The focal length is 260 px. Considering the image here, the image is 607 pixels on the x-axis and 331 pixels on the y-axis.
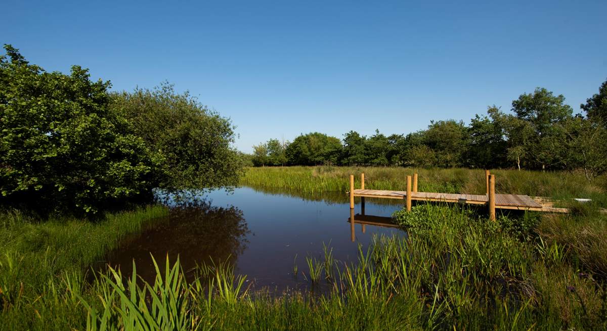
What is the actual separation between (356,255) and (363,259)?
208 cm

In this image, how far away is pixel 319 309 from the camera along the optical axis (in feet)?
13.0

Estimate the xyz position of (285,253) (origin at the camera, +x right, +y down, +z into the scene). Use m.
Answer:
(-0.61, 2.93, 8.63)

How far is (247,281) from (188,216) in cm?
817

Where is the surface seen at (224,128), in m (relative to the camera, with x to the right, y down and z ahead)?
(-4.40, -2.08, 14.48)

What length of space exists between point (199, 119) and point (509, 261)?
13443 mm

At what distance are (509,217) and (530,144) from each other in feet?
72.4

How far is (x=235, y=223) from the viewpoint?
41.4 feet

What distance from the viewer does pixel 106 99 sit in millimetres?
9727

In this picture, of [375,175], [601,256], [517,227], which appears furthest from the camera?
[375,175]

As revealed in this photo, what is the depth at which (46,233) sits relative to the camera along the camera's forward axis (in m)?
7.08

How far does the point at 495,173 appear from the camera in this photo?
16406 millimetres

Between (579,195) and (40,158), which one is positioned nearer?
(40,158)

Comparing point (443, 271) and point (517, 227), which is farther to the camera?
point (517, 227)

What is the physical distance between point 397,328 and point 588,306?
9.20 feet

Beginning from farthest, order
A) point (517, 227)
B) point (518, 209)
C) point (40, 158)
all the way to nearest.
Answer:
1. point (518, 209)
2. point (517, 227)
3. point (40, 158)

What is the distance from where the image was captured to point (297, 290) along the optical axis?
600 cm

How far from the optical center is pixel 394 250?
650 cm

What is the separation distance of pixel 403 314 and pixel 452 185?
1646cm

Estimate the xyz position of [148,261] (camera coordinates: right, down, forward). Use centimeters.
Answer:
(-464, 286, 780)

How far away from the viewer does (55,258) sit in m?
6.20

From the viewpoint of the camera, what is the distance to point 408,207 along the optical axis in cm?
1198

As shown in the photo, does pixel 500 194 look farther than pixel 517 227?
Yes
